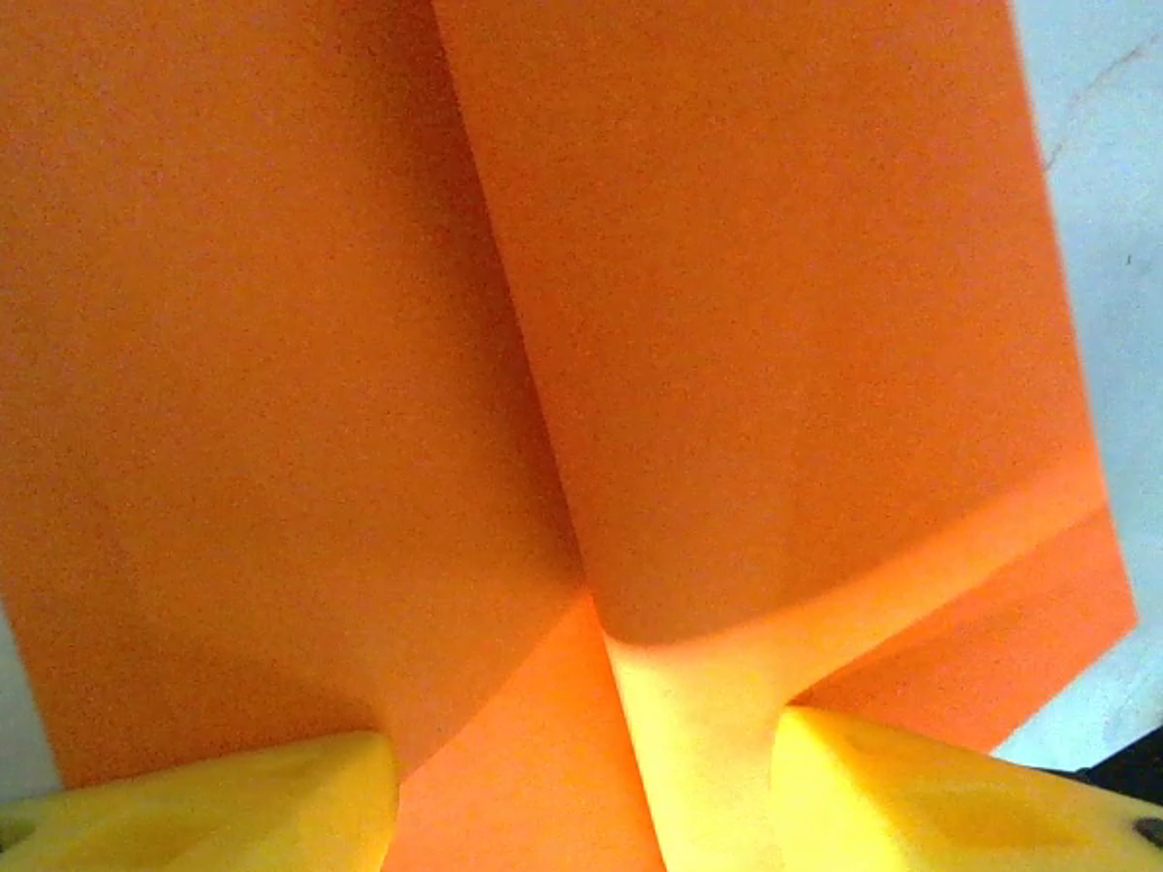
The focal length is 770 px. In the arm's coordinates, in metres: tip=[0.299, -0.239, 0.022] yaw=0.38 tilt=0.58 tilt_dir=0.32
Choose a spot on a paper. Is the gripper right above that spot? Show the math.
Paper: pixel (311, 386)
Spot straight below the gripper: (528, 714)
Error right in the picture ≈ -0.019 m
Error up in the picture ≈ 0.047 m
Picture right, in the arm's axes = (cos(yaw), sin(yaw)) = (cos(0.38), sin(0.38)) = (0.929, 0.371)
Picture up, in the arm's axes = (-sin(yaw), cos(yaw)) = (-0.371, 0.929)
Move = error right * picture right + error up * picture up = -0.019 * (0.929, 0.371) + 0.047 * (-0.371, 0.929) = (-0.035, 0.037) m
New position = tip + move = (0.299, -0.239) + (-0.035, 0.037) = (0.264, -0.202) m
Distance to move = sqrt((-0.035)^2 + 0.037^2) = 0.051 m
Lined up (within 0.02 m)? 0.051 >= 0.02, so no
